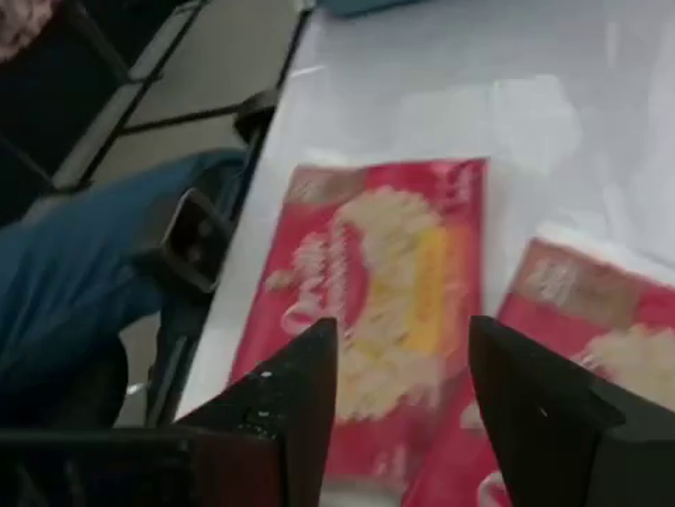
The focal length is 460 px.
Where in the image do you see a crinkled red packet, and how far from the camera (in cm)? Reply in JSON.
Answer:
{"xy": [384, 283], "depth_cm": 19.9}

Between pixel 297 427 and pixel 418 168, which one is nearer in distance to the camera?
pixel 297 427

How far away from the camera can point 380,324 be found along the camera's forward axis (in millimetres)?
188

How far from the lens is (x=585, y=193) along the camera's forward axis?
0.689ft

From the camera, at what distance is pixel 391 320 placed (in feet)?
0.618

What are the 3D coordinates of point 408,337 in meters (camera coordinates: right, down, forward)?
(0.029, 0.034, 0.182)

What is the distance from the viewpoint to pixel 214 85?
216.1 cm

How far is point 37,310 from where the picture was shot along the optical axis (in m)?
0.470

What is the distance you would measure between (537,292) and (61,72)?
8.349ft

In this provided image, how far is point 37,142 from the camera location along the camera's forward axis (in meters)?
2.027

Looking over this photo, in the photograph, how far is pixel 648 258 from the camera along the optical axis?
0.595 feet

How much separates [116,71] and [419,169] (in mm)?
2674

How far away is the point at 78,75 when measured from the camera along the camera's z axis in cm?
223.1

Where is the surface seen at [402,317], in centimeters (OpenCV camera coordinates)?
(2.7, 2.6, 18.7)

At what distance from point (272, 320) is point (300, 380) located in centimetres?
13.5

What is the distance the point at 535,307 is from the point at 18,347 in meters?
0.502

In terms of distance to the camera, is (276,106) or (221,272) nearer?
(221,272)

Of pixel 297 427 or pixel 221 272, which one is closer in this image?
pixel 297 427
